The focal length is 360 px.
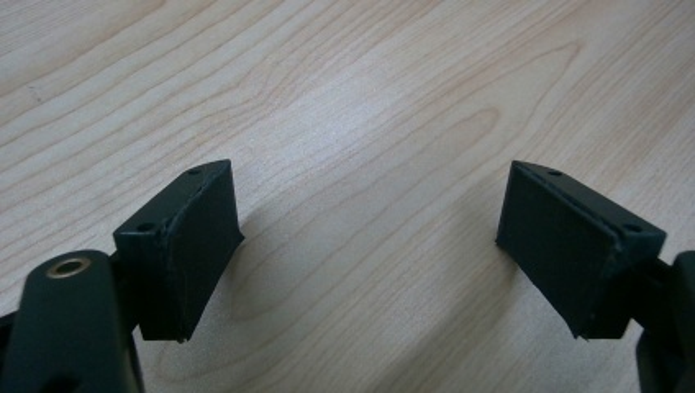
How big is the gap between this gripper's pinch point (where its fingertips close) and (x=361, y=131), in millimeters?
23

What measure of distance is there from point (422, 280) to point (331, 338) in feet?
0.098

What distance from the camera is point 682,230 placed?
11.0cm

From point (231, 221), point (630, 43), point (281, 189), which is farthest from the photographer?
point (630, 43)

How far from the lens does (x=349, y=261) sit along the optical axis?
10.4 centimetres

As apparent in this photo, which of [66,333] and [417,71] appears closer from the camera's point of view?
[66,333]

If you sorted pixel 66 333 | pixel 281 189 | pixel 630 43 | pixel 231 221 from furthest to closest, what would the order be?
pixel 630 43, pixel 281 189, pixel 231 221, pixel 66 333

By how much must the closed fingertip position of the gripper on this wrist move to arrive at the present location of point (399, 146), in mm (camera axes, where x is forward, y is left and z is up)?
(12, -13, 12)

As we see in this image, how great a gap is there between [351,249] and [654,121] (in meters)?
0.118

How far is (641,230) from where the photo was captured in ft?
0.198

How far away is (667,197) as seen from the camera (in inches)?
4.49

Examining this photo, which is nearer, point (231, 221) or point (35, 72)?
point (231, 221)

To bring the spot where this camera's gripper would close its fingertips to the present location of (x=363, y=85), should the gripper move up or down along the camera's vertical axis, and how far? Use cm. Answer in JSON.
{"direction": "up", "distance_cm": 3.6}

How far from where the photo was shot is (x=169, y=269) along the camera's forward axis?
63 millimetres

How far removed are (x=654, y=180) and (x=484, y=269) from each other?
6.8 cm

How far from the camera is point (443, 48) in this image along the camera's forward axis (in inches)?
5.41

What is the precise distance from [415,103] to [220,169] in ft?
0.241

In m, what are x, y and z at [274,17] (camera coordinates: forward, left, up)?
(0.143, 0.029, 0.072)

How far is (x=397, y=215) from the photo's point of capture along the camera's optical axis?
0.110 metres

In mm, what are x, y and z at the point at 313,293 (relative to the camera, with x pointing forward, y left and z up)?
(100, 10, -27)

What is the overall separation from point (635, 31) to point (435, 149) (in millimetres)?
104

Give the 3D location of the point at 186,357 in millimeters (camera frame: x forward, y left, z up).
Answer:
(93, 43, -43)

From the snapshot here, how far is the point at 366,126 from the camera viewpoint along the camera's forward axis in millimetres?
123

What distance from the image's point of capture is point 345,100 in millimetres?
127

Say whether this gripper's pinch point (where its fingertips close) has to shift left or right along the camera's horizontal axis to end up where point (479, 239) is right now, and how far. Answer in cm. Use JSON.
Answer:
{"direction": "right", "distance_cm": 3.5}

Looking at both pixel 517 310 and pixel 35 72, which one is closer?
pixel 517 310
